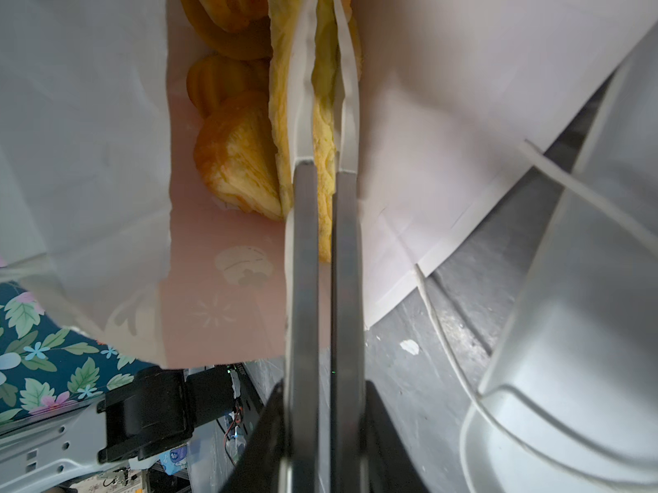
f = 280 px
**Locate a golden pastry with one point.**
[237, 170]

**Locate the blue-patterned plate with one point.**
not in the image

